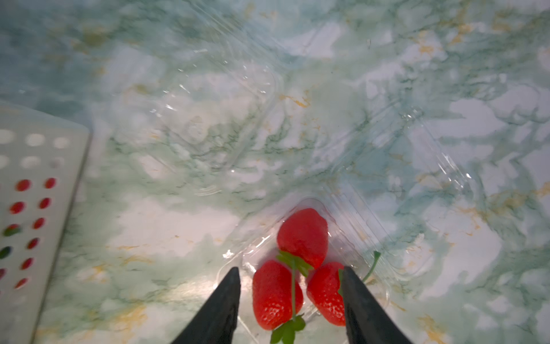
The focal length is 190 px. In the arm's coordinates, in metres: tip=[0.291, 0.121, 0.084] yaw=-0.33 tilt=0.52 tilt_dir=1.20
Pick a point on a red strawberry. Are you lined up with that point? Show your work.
Red strawberry: at (272, 296)
Where the gripper would land: (283, 245)
Error right in the picture ≈ -0.008 m
Error up in the picture ≈ -0.033 m
Picture right, in the arm's axes = (cos(yaw), sin(yaw)) = (cos(-0.33), sin(-0.33)) = (0.946, -0.324)
Picture up, in the arm's axes = (-sin(yaw), cos(yaw)) = (0.324, 0.946)
Move = error right × picture right + error up × picture up = -0.008 × (0.946, -0.324) + (-0.033) × (0.324, 0.946) = (-0.018, -0.029) m
Goal = tip + move = (0.291, 0.121) + (-0.018, -0.029) = (0.273, 0.092) m
Distance to move = √((-0.018)² + (-0.029)²) = 0.034 m
Lined up (within 0.02 m)? 0.034 ≥ 0.02, so no
